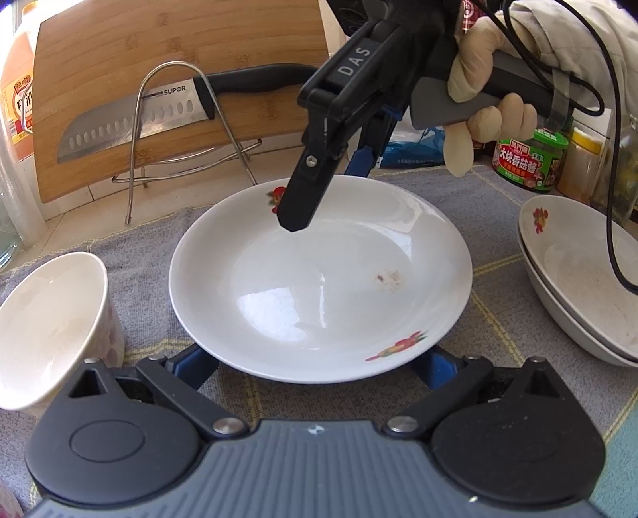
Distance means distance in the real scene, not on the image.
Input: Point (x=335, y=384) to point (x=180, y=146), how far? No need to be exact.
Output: 263 millimeters
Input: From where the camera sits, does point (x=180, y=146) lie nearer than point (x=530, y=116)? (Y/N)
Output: N
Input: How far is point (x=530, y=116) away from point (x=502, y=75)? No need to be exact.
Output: 31 millimeters
